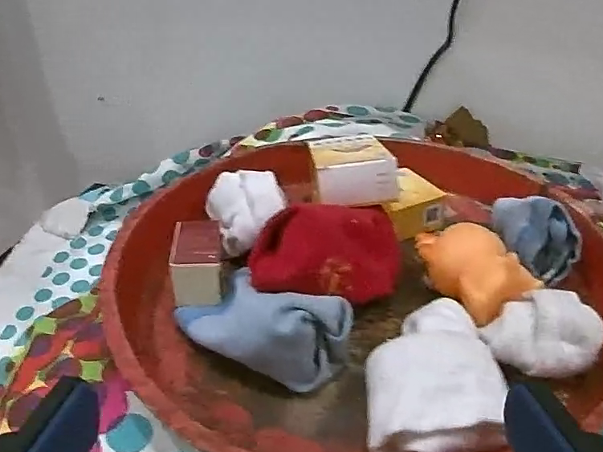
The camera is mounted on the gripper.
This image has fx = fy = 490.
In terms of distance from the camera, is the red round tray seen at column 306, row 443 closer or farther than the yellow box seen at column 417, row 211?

closer

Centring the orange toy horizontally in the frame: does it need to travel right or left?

left

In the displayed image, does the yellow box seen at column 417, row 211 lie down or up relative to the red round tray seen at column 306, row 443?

up

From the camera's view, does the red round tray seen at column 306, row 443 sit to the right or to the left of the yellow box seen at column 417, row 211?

left

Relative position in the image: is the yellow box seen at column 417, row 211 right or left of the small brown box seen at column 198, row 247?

right

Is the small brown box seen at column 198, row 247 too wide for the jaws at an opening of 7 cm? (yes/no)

No.

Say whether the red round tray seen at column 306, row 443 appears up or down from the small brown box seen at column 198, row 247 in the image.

down

